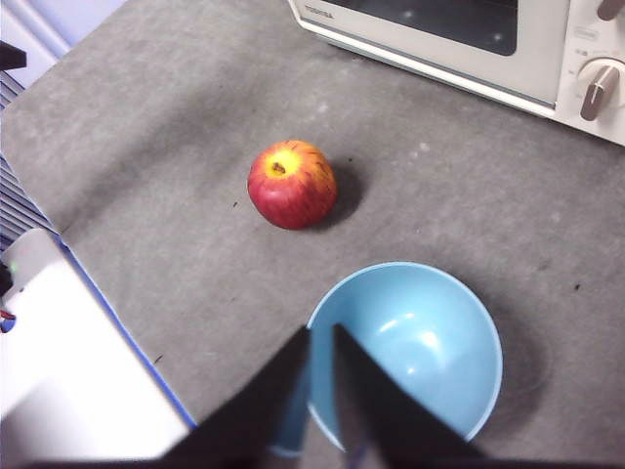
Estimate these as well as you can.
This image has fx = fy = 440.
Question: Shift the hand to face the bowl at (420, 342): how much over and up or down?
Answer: 2.8 inches to the right; 4.6 inches down

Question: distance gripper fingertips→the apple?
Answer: 9.4 inches

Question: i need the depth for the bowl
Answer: 12.5 inches

